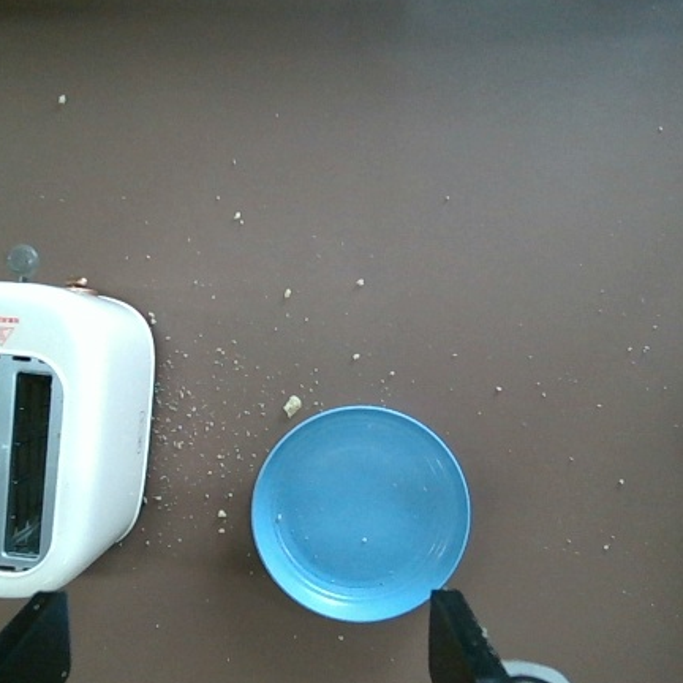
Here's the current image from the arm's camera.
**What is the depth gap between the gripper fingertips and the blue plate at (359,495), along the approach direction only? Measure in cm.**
~39.9 cm

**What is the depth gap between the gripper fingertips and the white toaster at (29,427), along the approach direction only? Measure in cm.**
~27.5 cm

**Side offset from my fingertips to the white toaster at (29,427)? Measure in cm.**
left 17.7 cm

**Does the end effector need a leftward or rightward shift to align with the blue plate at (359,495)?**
right

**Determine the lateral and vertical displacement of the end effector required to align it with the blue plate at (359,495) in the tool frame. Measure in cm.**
right 7.4 cm, down 8.8 cm

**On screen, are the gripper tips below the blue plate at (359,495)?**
yes

